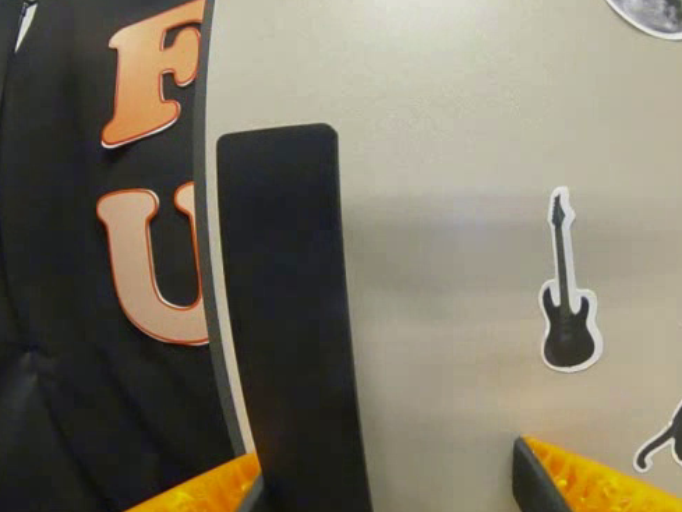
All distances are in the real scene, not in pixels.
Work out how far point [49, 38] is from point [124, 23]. About 17.3 centimetres apart.
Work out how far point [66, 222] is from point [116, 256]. About 11.5 centimetres apart.
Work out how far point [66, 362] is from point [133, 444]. About 18.4 centimetres apart.
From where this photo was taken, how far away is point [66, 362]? 62.8 centimetres from the camera.
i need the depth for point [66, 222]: Estimated at 61.6 centimetres.
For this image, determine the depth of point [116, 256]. That's 61.1 centimetres.
